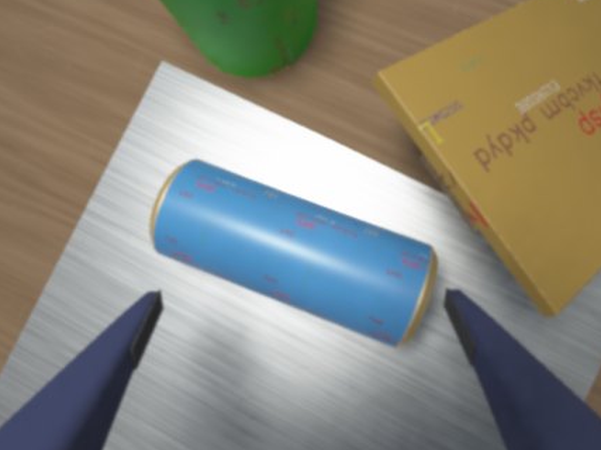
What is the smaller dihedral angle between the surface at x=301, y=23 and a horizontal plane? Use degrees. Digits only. 90
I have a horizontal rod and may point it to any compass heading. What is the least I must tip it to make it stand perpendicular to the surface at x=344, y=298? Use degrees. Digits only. 66
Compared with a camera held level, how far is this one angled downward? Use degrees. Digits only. 83
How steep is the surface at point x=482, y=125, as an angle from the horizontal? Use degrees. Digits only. 28
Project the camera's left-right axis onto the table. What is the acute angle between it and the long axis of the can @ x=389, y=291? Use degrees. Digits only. 21
